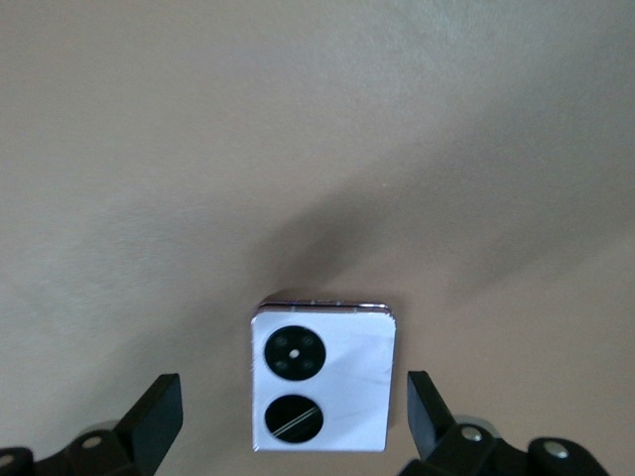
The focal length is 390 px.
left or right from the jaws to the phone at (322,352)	right
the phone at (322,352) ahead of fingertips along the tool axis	29 mm
